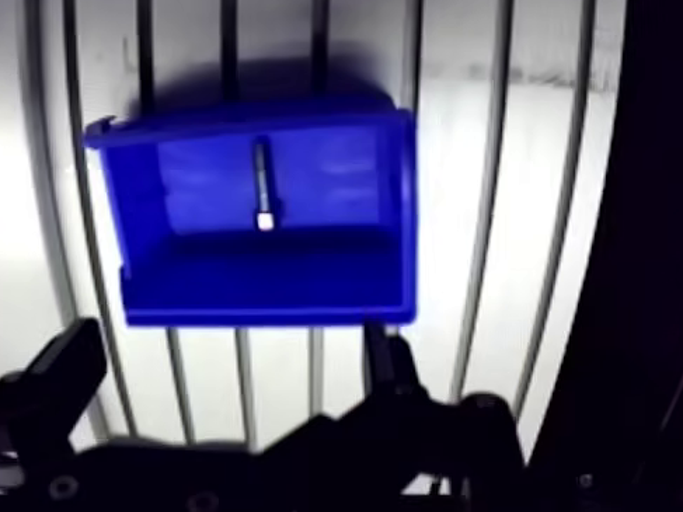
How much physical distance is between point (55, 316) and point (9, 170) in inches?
4.24

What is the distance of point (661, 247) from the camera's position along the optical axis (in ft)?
4.40

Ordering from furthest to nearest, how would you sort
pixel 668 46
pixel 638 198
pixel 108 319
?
pixel 638 198, pixel 668 46, pixel 108 319

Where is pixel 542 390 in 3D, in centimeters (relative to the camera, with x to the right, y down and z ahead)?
(14.7, 9.8, 36.6)

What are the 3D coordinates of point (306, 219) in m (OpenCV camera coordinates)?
(-0.020, -0.021, 0.315)

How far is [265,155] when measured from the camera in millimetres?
297

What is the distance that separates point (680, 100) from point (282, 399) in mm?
1326

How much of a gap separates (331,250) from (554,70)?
0.543 ft

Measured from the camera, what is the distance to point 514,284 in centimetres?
33.0

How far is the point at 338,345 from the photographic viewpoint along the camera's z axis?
0.35 meters

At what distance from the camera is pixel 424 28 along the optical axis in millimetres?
267

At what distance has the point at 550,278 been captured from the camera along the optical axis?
333 millimetres

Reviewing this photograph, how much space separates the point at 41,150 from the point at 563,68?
1.043 ft

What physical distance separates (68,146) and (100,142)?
94mm

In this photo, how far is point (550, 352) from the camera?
352 mm

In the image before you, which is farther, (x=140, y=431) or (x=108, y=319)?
(x=140, y=431)

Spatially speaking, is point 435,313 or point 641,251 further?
point 641,251

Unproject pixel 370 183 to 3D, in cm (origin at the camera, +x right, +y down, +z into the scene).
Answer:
(1.7, -4.2, 30.5)

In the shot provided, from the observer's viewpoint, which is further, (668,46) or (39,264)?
(668,46)

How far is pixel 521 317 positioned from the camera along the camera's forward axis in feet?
1.11

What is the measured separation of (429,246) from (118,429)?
0.29 meters

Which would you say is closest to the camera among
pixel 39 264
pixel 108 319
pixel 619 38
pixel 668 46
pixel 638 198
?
pixel 619 38

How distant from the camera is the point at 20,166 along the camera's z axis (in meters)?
0.29
